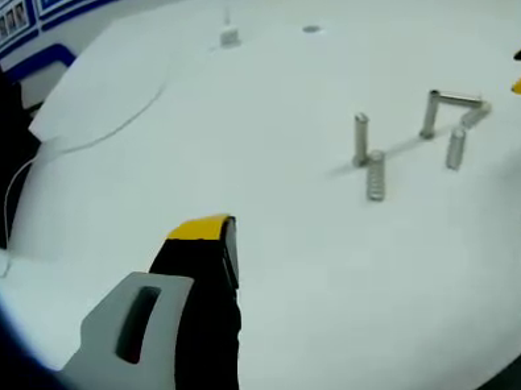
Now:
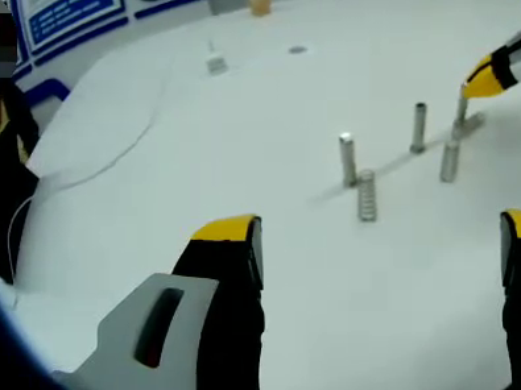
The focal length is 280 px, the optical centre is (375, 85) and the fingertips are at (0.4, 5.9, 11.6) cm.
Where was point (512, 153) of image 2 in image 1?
[517, 147]
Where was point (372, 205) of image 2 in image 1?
[381, 185]
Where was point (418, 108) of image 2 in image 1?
[432, 95]
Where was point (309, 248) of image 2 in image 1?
[315, 223]
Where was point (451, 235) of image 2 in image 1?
[455, 220]
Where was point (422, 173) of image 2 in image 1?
[429, 158]
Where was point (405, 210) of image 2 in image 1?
[412, 192]
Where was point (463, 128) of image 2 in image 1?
[471, 118]
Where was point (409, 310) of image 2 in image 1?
[411, 290]
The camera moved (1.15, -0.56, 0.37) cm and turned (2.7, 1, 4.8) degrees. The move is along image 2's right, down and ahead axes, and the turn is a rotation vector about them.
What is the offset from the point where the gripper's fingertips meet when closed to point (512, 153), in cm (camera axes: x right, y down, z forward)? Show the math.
Same point in image 1: (517, 147)
Lens distortion: too large to triangulate
Depth: about 28.3 cm
Right of the camera: about 15.5 cm
Down from the camera: about 7.7 cm
Offset = (right, down, depth) - fingertips = (15.5, 7.7, 28.3) - (0.4, 5.9, 11.6) = (15.1, 1.8, 16.7) cm
Between the fingers? no
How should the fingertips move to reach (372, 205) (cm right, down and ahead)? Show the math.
Same point in image 1: (381, 185)
Lens distortion: too large to triangulate
Depth: about 23.0 cm
Right of the camera: about -0.3 cm
Down from the camera: about 10.6 cm
Offset = (right, down, depth) - fingertips = (-0.3, 10.6, 23.0) - (0.4, 5.9, 11.6) = (-0.7, 4.7, 11.4) cm
Between the fingers? no
